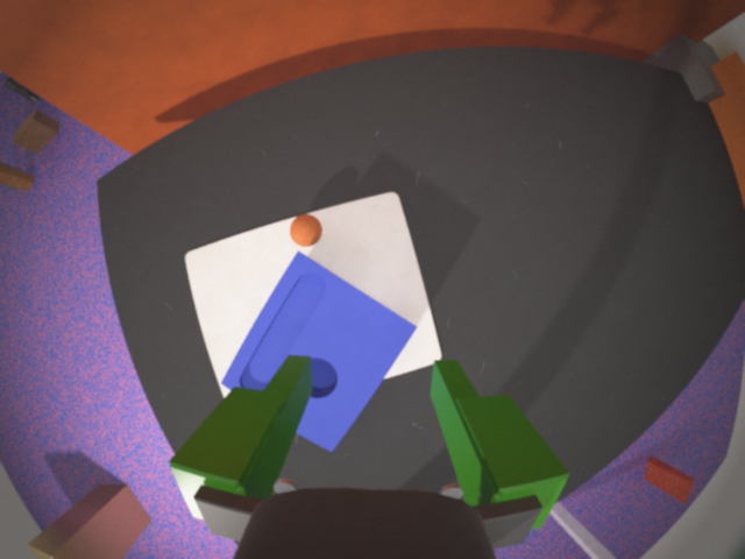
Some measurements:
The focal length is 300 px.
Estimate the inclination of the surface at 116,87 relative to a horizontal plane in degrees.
90°

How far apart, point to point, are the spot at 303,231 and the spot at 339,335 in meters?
0.125 meters

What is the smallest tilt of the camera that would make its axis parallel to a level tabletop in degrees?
86°

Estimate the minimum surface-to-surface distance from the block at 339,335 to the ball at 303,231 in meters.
0.009 meters

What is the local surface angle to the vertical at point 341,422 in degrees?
90°

